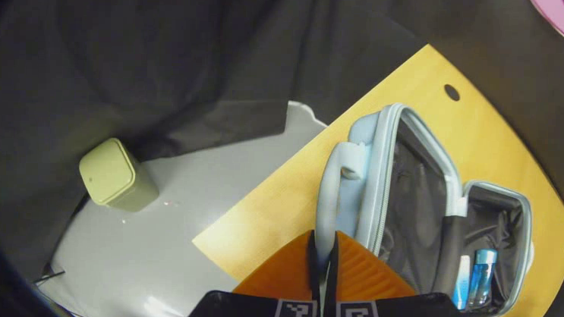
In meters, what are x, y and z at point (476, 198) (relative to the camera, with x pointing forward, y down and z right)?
(0.315, 0.090, 0.327)

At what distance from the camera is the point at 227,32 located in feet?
1.786

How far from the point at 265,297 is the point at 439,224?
305 millimetres

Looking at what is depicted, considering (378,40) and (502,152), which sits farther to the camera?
(378,40)

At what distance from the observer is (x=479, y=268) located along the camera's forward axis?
0.285m

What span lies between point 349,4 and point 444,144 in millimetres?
548

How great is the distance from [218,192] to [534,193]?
1.158 metres

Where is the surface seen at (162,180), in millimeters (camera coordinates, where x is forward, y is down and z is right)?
(989, 117, -535)

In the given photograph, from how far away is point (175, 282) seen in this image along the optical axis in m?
0.836

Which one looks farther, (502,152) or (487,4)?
(502,152)

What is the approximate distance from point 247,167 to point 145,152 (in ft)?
1.484

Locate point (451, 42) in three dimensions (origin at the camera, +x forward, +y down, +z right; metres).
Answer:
(0.455, -0.349, 0.435)

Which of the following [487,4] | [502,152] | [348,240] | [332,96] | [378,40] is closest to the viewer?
[348,240]

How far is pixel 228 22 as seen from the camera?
50.8 centimetres

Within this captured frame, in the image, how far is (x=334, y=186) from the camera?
150 mm

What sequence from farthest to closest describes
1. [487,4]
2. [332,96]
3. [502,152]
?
[332,96]
[502,152]
[487,4]

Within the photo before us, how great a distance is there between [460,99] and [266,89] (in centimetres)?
65.5

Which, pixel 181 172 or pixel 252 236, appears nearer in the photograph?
pixel 252 236

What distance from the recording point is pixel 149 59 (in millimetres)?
442

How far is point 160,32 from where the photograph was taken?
15.58 inches

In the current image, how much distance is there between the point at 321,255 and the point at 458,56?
67.9 cm

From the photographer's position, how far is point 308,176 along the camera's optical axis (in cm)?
33.4

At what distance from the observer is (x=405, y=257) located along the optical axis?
0.264m
